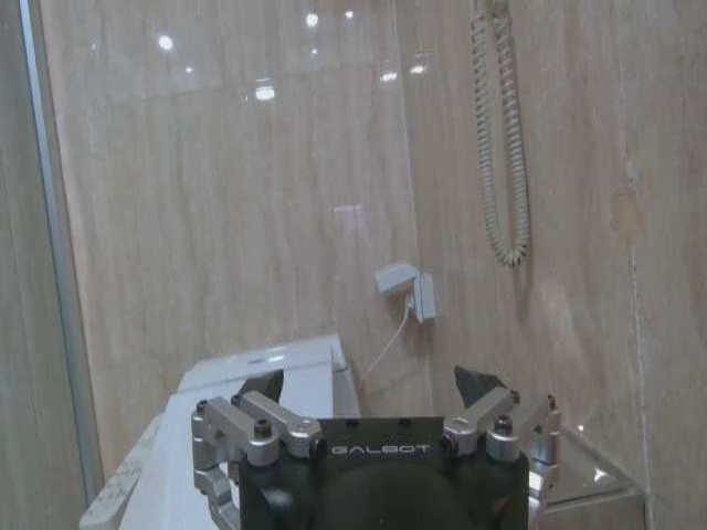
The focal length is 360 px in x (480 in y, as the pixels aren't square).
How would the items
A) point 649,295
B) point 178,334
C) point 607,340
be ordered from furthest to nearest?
point 178,334
point 607,340
point 649,295

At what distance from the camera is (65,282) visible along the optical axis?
105.4 centimetres

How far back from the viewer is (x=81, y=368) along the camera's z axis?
3.488 feet

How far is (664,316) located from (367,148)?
2.848 feet

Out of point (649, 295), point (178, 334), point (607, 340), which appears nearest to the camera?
point (649, 295)

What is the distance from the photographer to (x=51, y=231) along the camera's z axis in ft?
3.380

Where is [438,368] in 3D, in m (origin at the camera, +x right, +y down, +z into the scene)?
(0.237, 0.215, 1.048)

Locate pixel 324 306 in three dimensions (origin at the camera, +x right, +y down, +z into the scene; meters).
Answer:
(-0.097, 0.082, 1.079)

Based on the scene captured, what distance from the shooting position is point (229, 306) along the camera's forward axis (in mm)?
1082

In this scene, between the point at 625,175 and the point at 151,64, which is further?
the point at 151,64

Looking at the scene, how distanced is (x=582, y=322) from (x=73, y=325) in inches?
50.46

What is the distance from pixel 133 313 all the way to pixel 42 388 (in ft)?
0.847

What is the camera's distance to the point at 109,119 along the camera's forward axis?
3.537 ft

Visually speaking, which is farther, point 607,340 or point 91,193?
point 91,193

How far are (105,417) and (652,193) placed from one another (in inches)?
51.57

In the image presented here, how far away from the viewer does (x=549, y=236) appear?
468 mm

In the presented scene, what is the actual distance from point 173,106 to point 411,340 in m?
0.890

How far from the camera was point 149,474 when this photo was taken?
0.694 meters

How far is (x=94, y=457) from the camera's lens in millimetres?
1054

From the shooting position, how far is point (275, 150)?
1.087 meters

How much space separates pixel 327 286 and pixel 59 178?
2.719 feet

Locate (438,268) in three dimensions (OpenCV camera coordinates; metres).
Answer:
(0.229, -0.002, 1.011)

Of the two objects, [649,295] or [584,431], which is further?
[584,431]
